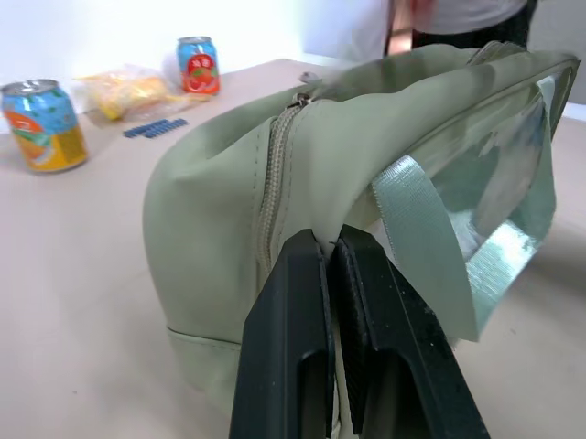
How far from the camera would you say the zipper seen at 275,175 is (cm)?
11.1
Which object lies further away from the lens, point 322,316 or the yellow packet seen at 128,91?
yellow packet seen at 128,91
Point 525,237 and the zipper seen at 275,175: distance (cm)?
17.8
How much distance separates the camera from point 164,188 (cm)?
13.0
